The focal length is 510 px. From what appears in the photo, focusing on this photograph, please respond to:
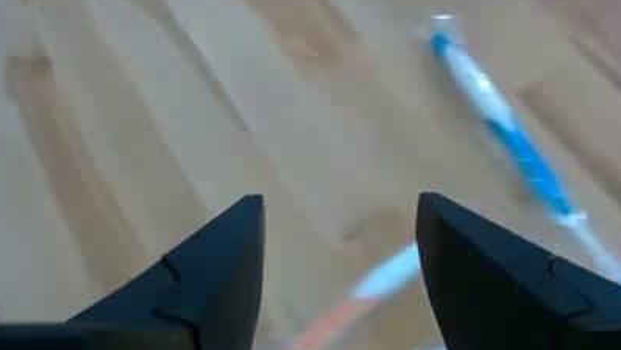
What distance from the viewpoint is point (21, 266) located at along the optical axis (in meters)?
0.308

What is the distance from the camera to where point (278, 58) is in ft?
1.009

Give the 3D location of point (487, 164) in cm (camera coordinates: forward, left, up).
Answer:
(26.8, -9.3, 0.6)

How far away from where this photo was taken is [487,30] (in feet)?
0.939

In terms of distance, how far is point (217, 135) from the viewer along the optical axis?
11.92 inches

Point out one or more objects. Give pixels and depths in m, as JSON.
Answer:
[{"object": "loose wrapped plastic toothbrushes", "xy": [493, 124], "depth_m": 0.268}]

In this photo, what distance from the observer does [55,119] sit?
0.328 meters

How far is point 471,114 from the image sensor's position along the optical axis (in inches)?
10.88

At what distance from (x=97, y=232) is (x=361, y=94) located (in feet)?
0.574

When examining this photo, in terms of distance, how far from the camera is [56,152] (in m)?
0.322

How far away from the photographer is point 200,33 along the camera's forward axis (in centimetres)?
32.2

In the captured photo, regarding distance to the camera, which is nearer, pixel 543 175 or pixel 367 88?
pixel 543 175

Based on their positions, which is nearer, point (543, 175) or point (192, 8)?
point (543, 175)

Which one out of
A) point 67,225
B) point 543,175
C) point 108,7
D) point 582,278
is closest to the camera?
point 582,278

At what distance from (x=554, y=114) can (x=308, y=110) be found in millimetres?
134

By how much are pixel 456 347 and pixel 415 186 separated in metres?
0.186

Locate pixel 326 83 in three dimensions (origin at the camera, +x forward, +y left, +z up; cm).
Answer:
(29.7, -1.0, 5.4)

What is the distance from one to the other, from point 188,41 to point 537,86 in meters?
0.212
